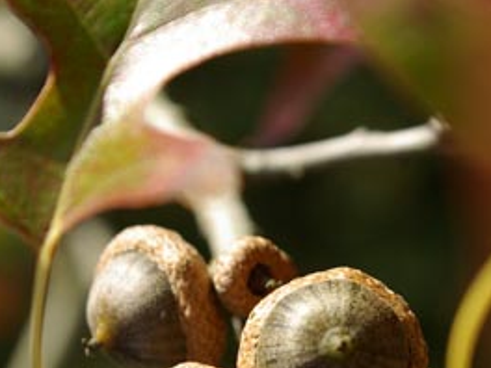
nearer of the twig @ (339, 149) and the acorn @ (333, 357)	acorn
farther object (point (384, 32) | point (116, 136))	point (116, 136)
viewer distance to point (36, 173) (cm)	16.5
point (263, 261) depth estimate (cm)	16.9
estimated 3D distance, the twig @ (339, 149) to the acorn @ (333, 357) (cm)	6.2
